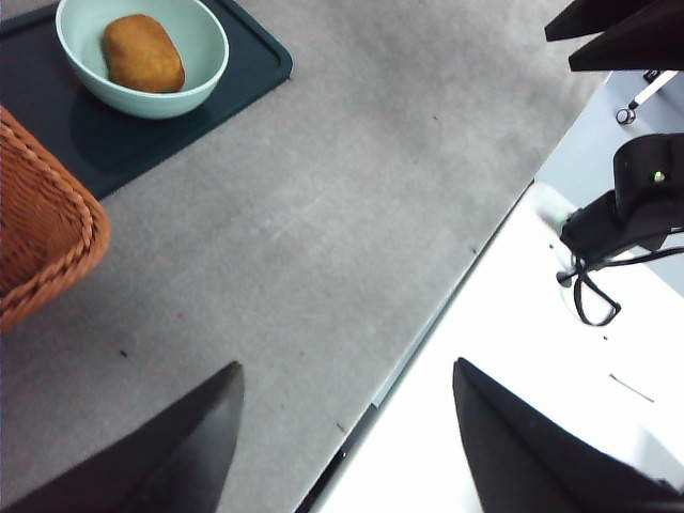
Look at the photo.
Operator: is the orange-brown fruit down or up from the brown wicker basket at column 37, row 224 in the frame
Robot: up
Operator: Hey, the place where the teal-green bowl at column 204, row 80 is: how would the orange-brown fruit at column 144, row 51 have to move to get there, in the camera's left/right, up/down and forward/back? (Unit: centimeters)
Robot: right: 3.6 / down: 1.0 / forward: 3.2
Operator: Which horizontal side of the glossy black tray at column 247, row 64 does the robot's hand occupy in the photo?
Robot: right
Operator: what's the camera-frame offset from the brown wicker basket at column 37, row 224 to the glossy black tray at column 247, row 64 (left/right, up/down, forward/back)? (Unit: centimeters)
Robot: right: 10.2 / up: 16.5 / forward: 15.6
